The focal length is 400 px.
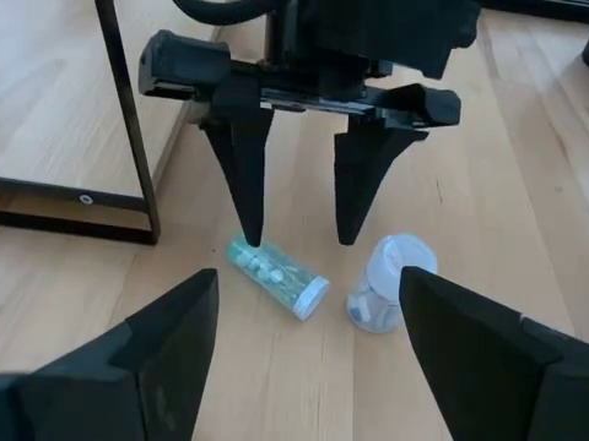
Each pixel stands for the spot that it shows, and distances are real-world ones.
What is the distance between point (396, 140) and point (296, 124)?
0.14 m

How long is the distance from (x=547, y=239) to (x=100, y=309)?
0.31 meters

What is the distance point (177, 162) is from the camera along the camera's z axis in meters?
0.30

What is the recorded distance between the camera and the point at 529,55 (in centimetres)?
46.7

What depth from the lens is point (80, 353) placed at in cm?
6.1

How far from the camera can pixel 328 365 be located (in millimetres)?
224

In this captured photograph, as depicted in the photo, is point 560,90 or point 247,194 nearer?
point 247,194

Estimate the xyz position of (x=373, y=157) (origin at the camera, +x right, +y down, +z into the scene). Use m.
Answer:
(0.045, -0.036, 0.230)

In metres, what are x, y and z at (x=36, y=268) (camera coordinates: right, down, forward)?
(-0.159, 0.030, 0.236)

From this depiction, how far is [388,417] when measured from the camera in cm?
21.1

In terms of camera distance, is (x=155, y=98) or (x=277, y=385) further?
(x=155, y=98)

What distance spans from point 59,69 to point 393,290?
27.8 cm

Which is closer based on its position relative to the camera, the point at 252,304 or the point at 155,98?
the point at 252,304

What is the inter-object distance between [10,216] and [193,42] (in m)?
0.19

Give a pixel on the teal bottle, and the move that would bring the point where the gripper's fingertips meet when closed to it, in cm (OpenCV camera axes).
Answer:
[279,276], offset (-1.6, 1.5, 12.7)

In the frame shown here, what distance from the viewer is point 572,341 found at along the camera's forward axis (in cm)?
6.7

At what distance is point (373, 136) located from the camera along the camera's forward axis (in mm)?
233

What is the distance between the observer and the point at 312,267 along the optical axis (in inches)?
10.25
